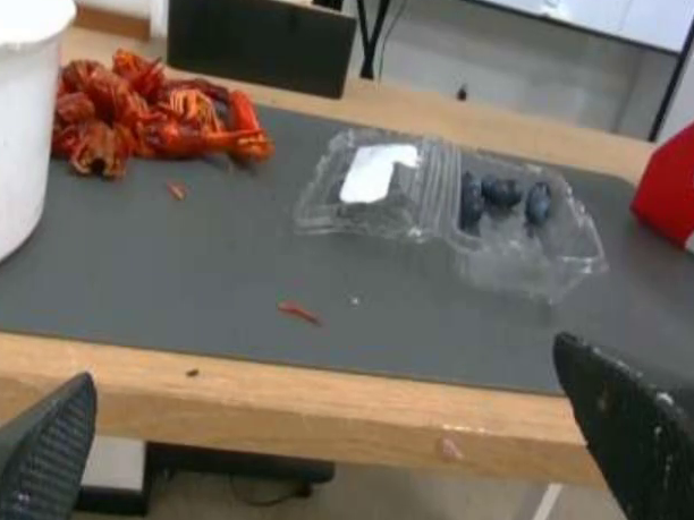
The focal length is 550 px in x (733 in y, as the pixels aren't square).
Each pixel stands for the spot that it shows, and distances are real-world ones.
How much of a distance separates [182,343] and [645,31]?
3.166 meters

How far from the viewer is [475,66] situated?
300.5 cm

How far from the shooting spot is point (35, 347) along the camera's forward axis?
8.94 inches

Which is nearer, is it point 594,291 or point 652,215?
point 594,291

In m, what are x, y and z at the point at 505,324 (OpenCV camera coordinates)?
(0.099, 0.032, 0.363)

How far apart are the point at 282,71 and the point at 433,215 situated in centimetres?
37.1

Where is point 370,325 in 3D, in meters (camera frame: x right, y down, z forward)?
(0.012, 0.029, 0.317)

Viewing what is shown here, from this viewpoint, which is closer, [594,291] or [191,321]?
[191,321]

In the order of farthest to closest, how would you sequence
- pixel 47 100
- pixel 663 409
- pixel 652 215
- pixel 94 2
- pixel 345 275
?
1. pixel 94 2
2. pixel 652 215
3. pixel 345 275
4. pixel 47 100
5. pixel 663 409

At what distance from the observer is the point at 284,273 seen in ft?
1.104

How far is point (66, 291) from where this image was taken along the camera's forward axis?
262 mm

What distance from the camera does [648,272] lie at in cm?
50.7

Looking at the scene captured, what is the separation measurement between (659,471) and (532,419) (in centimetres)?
20.9

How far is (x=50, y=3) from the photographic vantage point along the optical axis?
0.307 metres

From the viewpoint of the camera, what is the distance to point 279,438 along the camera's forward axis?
0.818 feet

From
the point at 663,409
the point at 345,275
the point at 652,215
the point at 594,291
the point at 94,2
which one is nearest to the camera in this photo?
the point at 663,409

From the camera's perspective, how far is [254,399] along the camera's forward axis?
0.244 meters

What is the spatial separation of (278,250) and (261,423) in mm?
128

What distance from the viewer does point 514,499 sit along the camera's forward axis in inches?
57.94

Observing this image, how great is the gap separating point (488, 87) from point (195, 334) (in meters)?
2.981

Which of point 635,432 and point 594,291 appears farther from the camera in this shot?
point 594,291

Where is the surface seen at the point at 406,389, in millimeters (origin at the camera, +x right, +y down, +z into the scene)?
(29, 50, 284)

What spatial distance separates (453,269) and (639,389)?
0.991 feet
